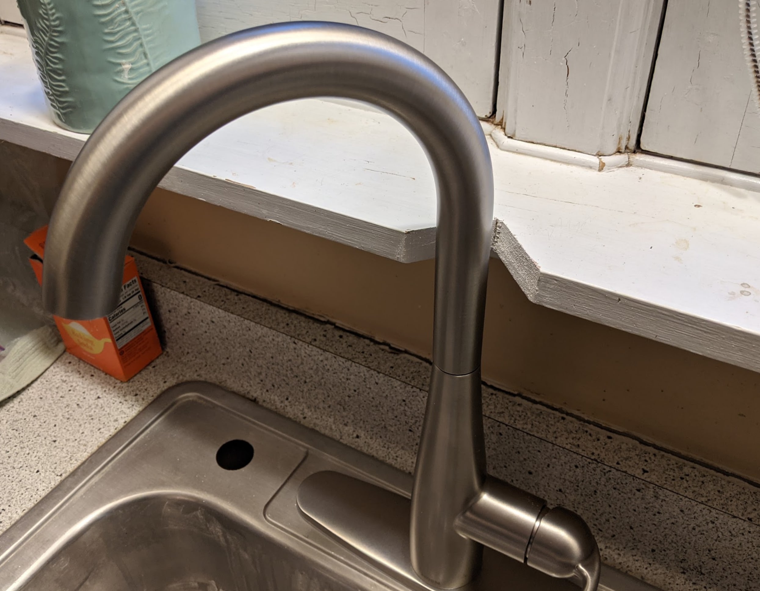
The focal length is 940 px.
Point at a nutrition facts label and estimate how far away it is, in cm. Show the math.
Pixel: (129, 313)
Opposite edges: (120, 348), (136, 277)
Size in the image = sqrt((136 - 120)**2 + (348 - 277)**2) = 73 px
True size ~ 6.0 cm
Depth = focal length * true size / size in the image = 940 * 6.0 / 73 = 77.3 cm
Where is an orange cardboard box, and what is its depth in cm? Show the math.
Pixel: (112, 330)
Opposite edges: (28, 236), (145, 365)
Size in the image = sqrt((145 - 28)**2 + (365 - 236)**2) = 174 px
True size ~ 14.5 cm
Depth = focal length * true size / size in the image = 940 * 14.5 / 174 = 78.3 cm
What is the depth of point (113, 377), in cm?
79.4
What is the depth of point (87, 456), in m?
0.732
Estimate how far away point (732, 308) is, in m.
0.507
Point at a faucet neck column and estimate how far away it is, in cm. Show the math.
Pixel: (447, 480)
Opposite edges: (440, 586), (455, 375)
Size in the image = sqrt((455 - 440)**2 + (586 - 375)**2) = 212 px
True size ~ 13.2 cm
Depth = focal length * true size / size in the image = 940 * 13.2 / 212 = 58.5 cm
